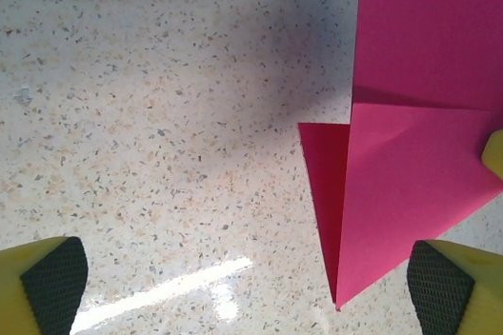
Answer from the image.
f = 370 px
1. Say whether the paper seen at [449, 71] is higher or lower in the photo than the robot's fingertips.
higher
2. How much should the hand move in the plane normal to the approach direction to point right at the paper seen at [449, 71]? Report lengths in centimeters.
right by 8.6 centimeters / up by 2.0 centimeters
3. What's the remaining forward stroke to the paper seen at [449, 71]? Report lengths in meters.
0.084 meters
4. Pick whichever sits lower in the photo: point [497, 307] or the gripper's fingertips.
point [497, 307]
